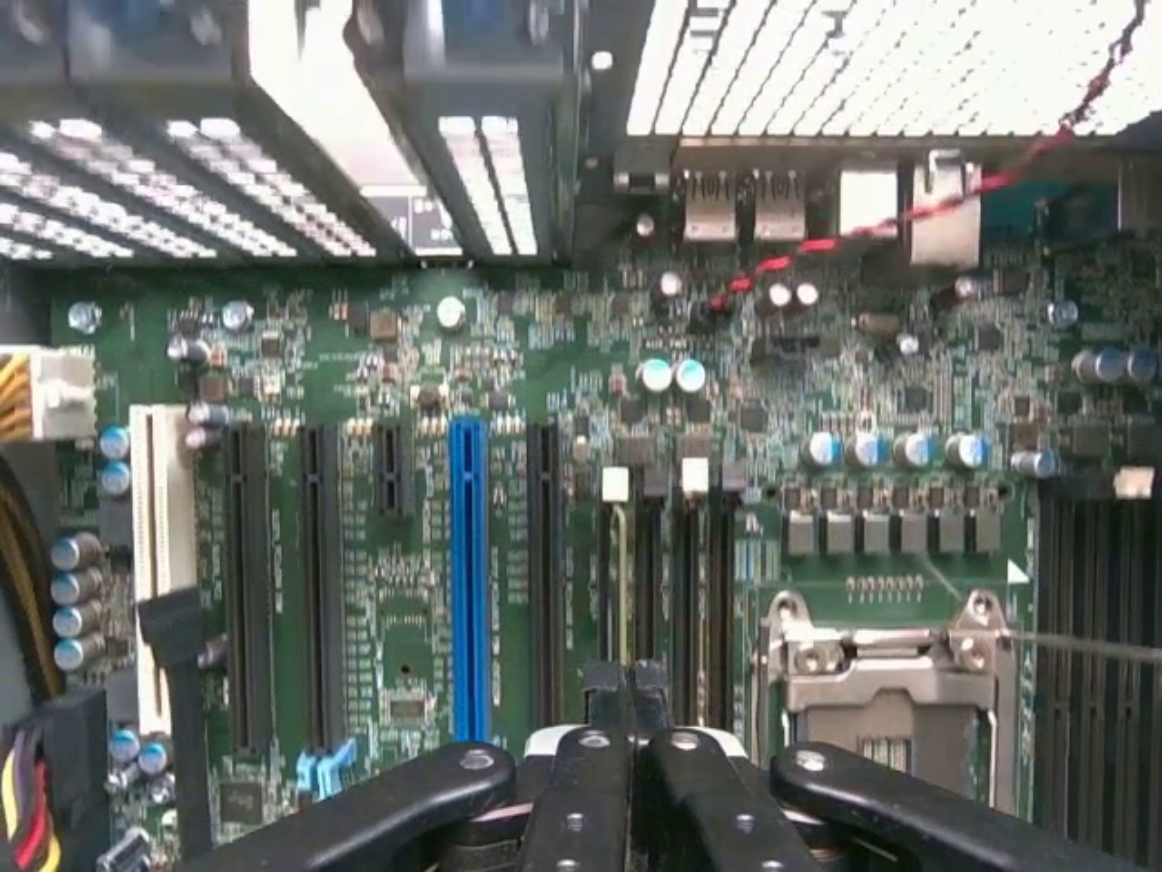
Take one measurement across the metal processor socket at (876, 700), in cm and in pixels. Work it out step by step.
Real span ≈ 6.9 cm
Opposite edges: (774, 700), (1015, 700)
Apparent span = 1015 − 774 = 241 px
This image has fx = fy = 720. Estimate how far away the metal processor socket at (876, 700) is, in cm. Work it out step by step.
Depth = focal length × real span ÷ apparent span = 720 × 6.9 ÷ 241 = 20.6 cm
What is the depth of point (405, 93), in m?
0.09
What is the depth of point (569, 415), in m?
0.20
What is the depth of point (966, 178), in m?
0.17
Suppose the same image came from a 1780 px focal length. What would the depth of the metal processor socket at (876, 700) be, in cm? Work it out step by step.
Depth = focal length × real span ÷ apparent span = 1780 × 6.9 ÷ 241 = 51.0 cm
